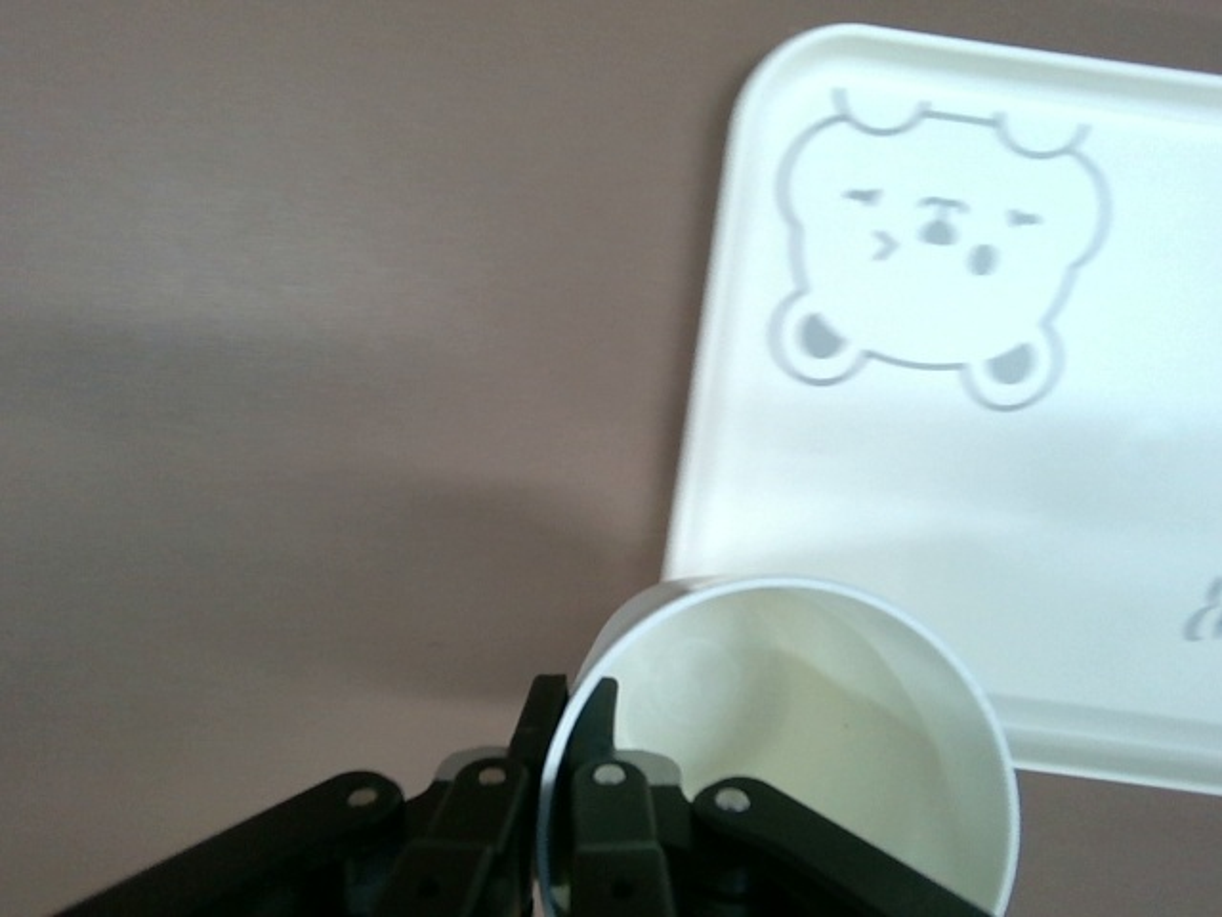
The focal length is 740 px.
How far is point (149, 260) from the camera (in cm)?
23.7
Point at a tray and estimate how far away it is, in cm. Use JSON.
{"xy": [957, 386], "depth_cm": 23.8}
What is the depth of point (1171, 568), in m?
0.246
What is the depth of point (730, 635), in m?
0.198
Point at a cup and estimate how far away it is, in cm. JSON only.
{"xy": [795, 682], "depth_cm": 19.2}
